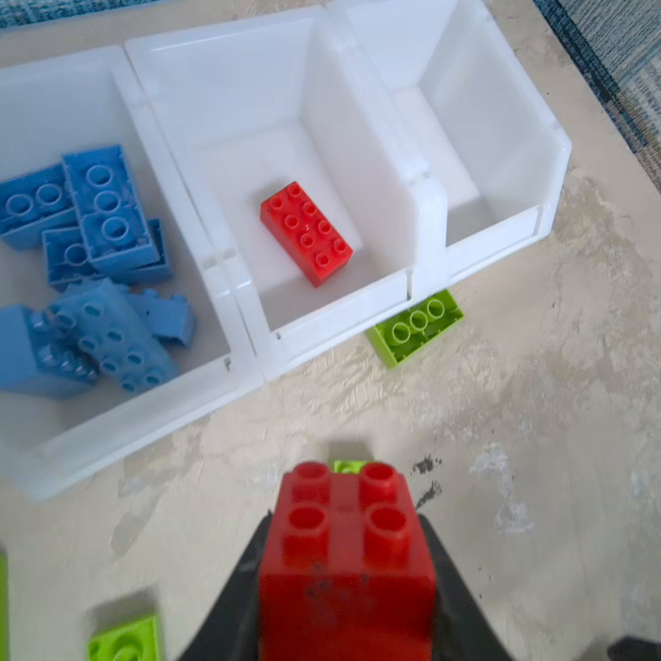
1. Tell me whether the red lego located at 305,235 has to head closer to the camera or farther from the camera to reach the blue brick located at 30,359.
closer
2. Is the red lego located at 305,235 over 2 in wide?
no
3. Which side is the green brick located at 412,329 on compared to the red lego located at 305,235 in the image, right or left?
right
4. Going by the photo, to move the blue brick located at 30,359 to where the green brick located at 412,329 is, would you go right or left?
right
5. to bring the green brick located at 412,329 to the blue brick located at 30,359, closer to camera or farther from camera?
closer
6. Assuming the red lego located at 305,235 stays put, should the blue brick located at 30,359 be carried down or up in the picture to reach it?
up
